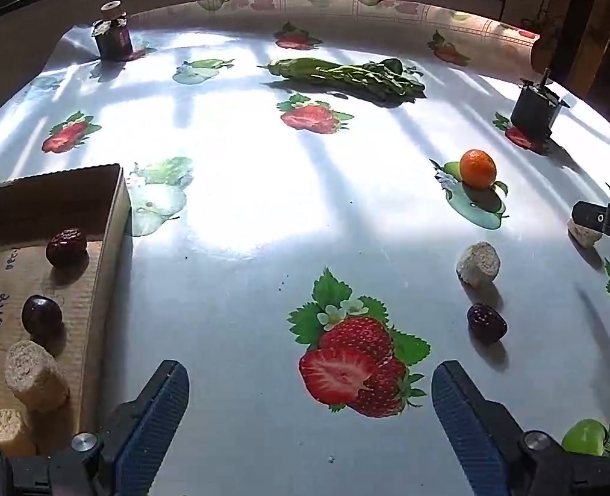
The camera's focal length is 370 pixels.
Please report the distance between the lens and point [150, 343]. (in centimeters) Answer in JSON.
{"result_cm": 18.9}
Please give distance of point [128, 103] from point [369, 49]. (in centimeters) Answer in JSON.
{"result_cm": 37.4}
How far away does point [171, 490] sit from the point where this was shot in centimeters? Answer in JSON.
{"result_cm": 13.7}
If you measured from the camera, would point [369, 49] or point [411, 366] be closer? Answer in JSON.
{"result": "point [411, 366]"}
